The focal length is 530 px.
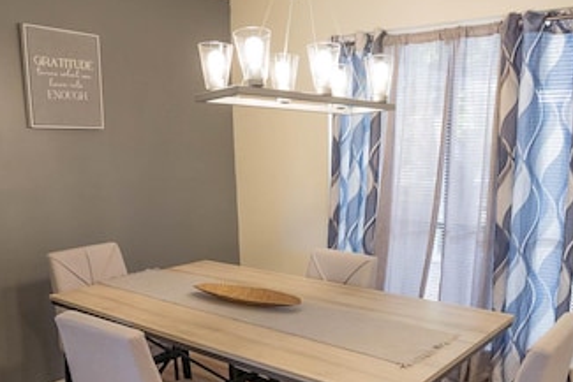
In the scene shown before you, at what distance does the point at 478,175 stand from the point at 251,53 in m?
1.59

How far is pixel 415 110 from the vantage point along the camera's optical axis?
3.13m

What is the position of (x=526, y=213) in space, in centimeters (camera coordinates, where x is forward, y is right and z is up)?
(267, 127, -12)

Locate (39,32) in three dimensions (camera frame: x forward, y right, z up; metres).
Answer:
(3.20, -1.30, 0.83)

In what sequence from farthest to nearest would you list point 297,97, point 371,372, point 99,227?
point 99,227
point 297,97
point 371,372

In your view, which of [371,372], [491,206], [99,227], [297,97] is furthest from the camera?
[99,227]

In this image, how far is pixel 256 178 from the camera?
4.11 m

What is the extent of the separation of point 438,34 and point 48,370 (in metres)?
2.97

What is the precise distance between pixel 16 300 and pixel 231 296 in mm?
1478

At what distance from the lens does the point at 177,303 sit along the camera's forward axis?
7.77ft

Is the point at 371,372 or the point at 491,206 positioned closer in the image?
the point at 371,372

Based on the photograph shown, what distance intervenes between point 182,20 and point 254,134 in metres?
0.88

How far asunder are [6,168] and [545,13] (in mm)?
2907

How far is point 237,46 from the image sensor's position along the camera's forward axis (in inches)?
78.0

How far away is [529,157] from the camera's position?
2.66 m

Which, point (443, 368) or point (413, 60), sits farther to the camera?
point (413, 60)

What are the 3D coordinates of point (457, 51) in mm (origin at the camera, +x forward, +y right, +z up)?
(2936, 955, 763)

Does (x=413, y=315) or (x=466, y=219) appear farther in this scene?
(x=466, y=219)

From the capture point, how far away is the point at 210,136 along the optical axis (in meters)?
4.07

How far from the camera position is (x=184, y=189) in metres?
3.91

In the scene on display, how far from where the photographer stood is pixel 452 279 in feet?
9.79

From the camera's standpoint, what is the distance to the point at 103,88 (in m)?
3.47

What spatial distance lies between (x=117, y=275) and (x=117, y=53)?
138 centimetres
